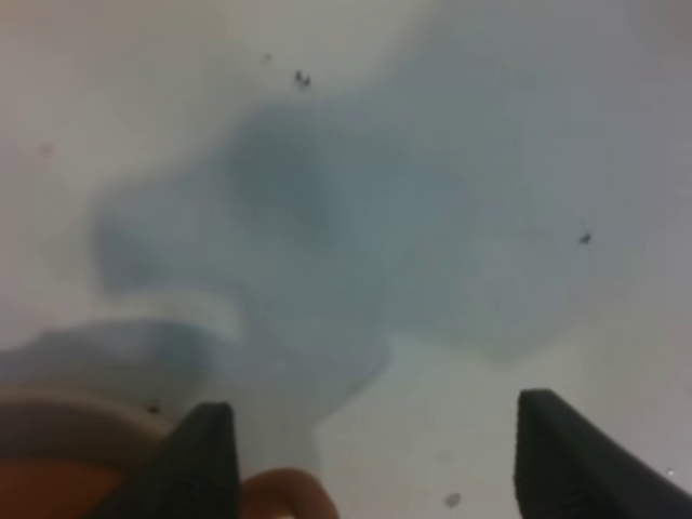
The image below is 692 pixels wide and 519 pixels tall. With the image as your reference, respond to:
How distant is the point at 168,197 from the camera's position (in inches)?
5.82

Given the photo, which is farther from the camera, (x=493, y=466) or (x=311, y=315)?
(x=311, y=315)

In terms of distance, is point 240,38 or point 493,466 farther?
point 240,38

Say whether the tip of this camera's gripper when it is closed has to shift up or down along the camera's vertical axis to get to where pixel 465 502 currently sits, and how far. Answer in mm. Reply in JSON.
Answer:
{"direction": "down", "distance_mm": 33}

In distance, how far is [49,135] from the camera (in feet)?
0.465

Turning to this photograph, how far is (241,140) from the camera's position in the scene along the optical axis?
14.7 cm

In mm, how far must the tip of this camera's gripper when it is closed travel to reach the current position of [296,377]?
42

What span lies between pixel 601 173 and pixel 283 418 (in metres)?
0.096

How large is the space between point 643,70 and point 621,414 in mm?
86

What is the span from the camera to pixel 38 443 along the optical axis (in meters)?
0.156

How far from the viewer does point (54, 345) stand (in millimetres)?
152

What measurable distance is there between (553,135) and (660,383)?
0.072 metres

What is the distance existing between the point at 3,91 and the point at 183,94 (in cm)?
3.7

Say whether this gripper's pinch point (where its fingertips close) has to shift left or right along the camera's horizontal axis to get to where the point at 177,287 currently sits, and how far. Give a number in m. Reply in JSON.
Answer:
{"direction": "left", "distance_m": 0.042}

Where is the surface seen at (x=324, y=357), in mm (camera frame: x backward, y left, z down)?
(-159, 6, 23)

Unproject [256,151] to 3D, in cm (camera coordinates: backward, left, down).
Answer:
(-14.8, 2.1, -2.4)

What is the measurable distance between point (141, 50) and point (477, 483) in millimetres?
132

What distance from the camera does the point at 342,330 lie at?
0.158m

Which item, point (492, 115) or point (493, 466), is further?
point (492, 115)

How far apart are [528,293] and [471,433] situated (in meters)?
0.039

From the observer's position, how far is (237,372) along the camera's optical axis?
15.8 cm

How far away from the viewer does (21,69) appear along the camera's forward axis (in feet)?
0.454

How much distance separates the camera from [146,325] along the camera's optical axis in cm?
15.3

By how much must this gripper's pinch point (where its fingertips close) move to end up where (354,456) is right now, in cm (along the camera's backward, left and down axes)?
(-4.6, 0.1, 1.9)

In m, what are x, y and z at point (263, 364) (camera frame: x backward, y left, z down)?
(-0.158, 0.020, 0.025)
